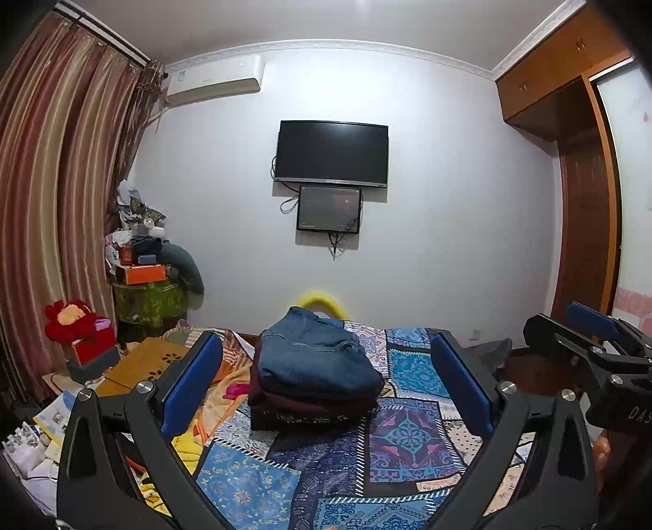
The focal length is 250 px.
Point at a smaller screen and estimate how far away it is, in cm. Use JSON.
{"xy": [329, 209], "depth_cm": 153.7}
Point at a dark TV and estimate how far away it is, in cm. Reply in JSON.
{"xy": [332, 153], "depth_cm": 149.0}
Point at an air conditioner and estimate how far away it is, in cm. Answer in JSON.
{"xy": [215, 80], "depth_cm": 133.9}
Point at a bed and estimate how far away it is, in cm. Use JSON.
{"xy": [412, 432], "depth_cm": 44.0}
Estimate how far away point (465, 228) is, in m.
1.592
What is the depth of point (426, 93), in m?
1.452
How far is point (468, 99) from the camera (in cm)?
143.7
